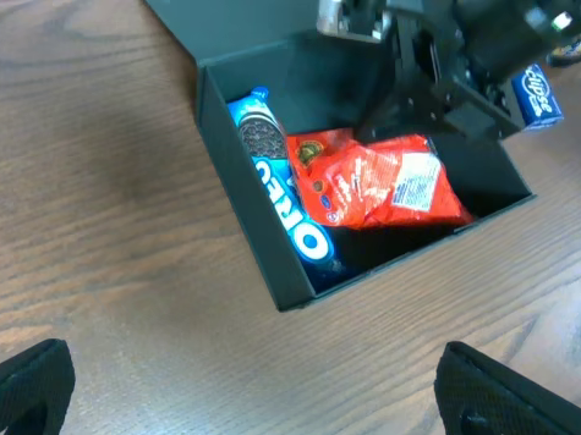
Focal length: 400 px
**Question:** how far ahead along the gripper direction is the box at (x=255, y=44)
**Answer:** Still 262mm.

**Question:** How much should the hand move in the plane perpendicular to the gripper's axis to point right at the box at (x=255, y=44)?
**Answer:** 3mm to the right and 60mm up, then it's aligned.

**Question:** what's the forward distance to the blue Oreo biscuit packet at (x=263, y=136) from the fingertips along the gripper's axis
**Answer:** The blue Oreo biscuit packet at (x=263, y=136): 239mm.

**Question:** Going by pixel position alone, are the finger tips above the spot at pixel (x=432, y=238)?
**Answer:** No.

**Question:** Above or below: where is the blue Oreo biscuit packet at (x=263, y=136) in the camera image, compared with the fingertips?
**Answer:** The blue Oreo biscuit packet at (x=263, y=136) appears above the fingertips in the camera image.

